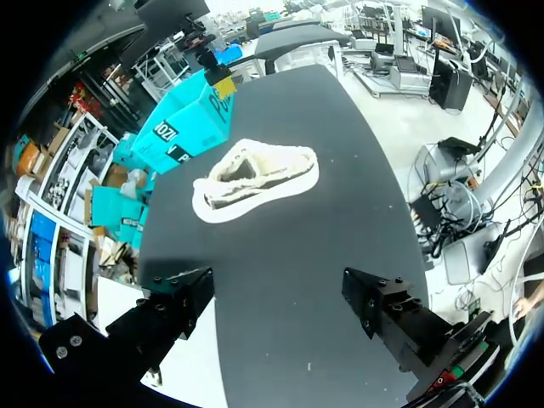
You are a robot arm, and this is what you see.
[request] Please determine whether the surface at [151, 98] is closer to the camera than the surface at [144, 190]. Yes or no?
[reply] no
[request] Which one is more distant from the lens: the surface at [144, 234] or the surface at [420, 184]?
[reply] The surface at [420, 184] sits farther back.
[request] how far away is the surface at [330, 103] from the camera in this shot
[reply] 42.0 cm or so.
